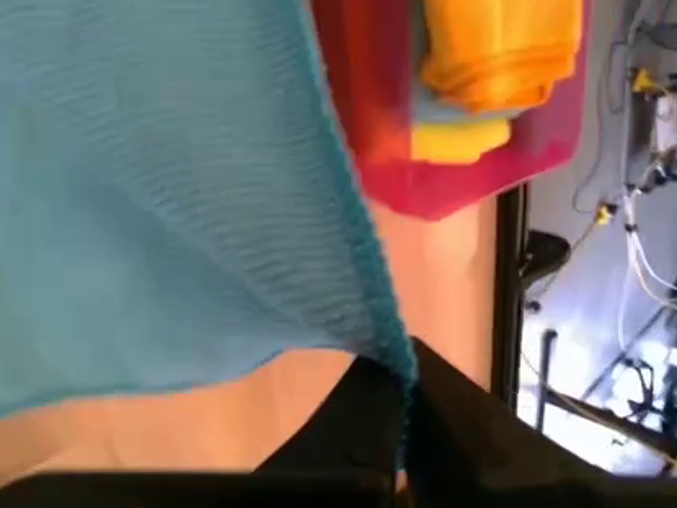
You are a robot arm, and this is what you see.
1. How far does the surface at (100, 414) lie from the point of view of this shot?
Roughly 241 mm
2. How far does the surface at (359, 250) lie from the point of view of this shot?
Roughly 111 mm
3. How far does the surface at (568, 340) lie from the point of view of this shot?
Roughly 2992 mm
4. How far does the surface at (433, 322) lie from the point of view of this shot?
Roughly 415 mm
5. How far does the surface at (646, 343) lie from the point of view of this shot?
Roughly 4116 mm
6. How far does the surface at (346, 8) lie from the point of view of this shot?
Roughly 264 mm
